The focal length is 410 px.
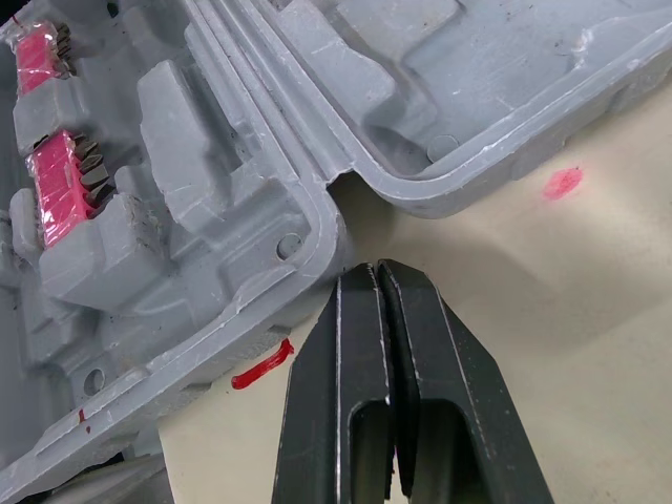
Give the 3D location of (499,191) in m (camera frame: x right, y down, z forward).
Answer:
(0.040, -0.015, 0.101)

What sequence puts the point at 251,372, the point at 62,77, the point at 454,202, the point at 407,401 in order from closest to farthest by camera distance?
the point at 407,401 < the point at 454,202 < the point at 251,372 < the point at 62,77

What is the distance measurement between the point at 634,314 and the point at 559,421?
2.6 centimetres

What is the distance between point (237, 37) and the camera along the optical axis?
12.4 centimetres

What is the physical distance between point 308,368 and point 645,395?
6.6 centimetres

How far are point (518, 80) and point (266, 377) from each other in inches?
3.94

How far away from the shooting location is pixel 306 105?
0.343 ft

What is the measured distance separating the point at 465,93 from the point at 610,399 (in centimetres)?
7.8

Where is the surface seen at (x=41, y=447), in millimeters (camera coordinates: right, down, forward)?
(-71, 47, 97)

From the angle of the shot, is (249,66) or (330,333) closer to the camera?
(330,333)

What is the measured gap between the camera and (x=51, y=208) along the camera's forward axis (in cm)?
13.7

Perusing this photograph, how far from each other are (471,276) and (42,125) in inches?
6.44

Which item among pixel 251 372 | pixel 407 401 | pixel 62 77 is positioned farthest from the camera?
pixel 62 77

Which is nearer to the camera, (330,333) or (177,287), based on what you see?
(330,333)

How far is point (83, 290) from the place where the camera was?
0.389 feet

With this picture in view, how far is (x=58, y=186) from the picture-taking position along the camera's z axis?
140 millimetres

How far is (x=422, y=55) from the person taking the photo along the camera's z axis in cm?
11.4

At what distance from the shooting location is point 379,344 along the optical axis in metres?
0.07

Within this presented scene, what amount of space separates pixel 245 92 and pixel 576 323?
0.10m

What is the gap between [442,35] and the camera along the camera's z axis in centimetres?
11.3

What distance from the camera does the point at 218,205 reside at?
0.11 metres

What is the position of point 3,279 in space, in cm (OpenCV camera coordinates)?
(-11.6, 0.9, 14.1)
